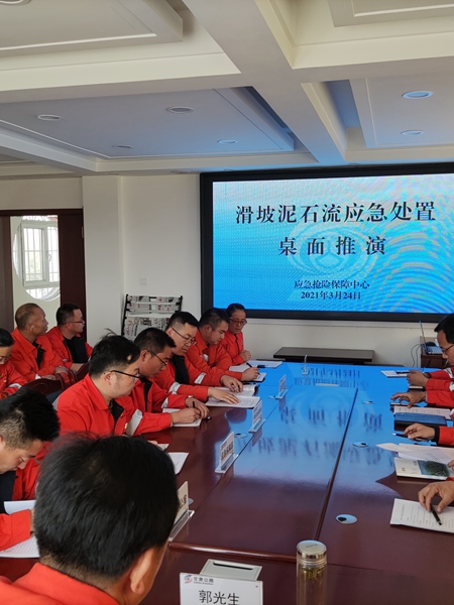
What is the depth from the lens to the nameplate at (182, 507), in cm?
186.9
